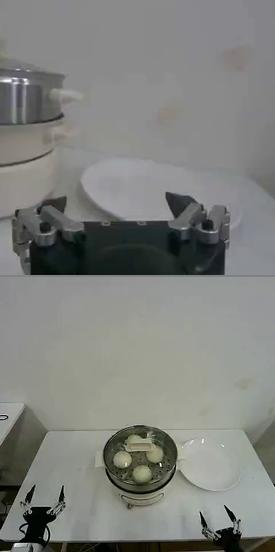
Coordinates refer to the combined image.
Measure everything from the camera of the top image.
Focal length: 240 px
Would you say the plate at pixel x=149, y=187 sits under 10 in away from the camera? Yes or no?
no
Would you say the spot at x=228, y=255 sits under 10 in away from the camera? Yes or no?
no
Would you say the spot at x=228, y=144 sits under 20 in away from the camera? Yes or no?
no
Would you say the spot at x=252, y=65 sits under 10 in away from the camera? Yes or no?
no
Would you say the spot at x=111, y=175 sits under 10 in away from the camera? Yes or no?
no
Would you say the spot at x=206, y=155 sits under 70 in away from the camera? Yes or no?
yes
